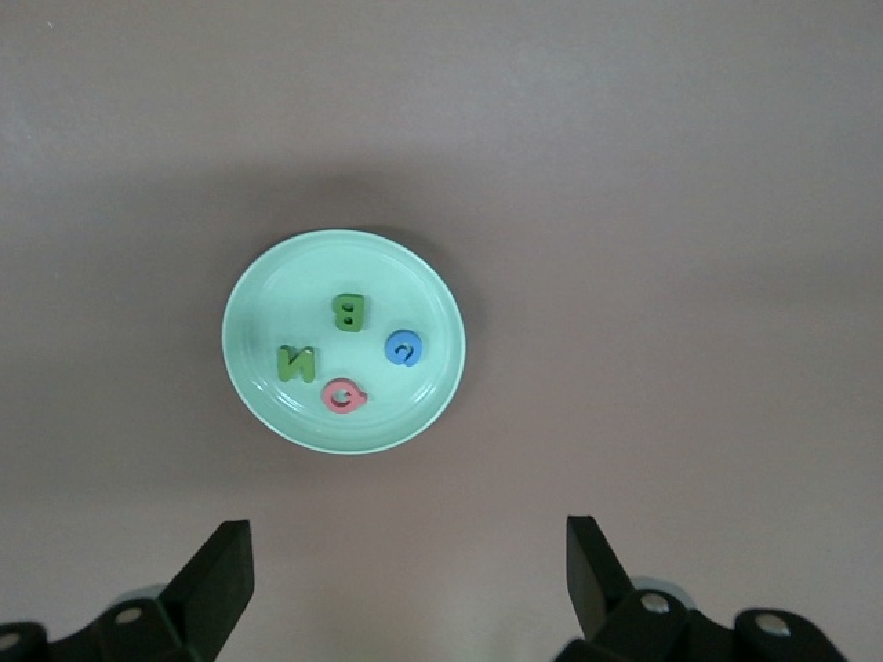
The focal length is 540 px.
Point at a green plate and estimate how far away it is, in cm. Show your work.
Location: (283, 304)
Opposite edges: (222, 342), (464, 342)
Apparent size = 464 - 222 = 242 px
True size ≈ 19.7 cm
Distance = focal length * true size / apparent size = 540 * 19.7 / 242 = 44.0 cm
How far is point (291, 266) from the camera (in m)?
0.434
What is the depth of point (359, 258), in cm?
43.4
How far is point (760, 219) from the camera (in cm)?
43.9
